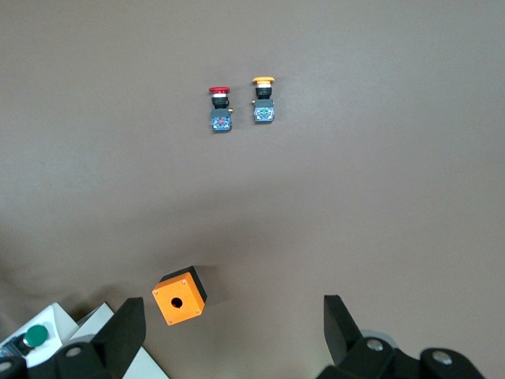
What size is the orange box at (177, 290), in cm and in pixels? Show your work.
Physical size ~ 9.5 cm
Edges: (170, 274), (190, 318)
Size in pixels = sqrt((190 - 170)**2 + (318 - 274)**2) = 48 px
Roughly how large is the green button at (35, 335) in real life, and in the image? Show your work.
Physical size ~ 3.4 cm
Edges: (29, 329), (43, 343)
Size in pixels = sqrt((43 - 29)**2 + (343 - 329)**2) = 20 px
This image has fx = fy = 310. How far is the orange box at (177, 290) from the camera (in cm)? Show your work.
Distance = focal length * physical size / size in pixels = 310 * 9.5 / 48 = 61.4 cm
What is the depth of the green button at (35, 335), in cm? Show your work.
Distance = focal length * physical size / size in pixels = 310 * 3.4 / 20 = 52.7 cm
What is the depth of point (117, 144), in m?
0.591
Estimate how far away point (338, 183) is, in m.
0.586
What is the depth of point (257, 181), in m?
0.592
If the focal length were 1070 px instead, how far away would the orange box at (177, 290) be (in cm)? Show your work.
Distance = focal length * physical size / size in pixels = 1070 * 9.5 / 48 = 211.8 cm
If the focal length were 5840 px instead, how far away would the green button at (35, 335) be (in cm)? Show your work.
Distance = focal length * physical size / size in pixels = 5840 * 3.4 / 20 = 992.8 cm
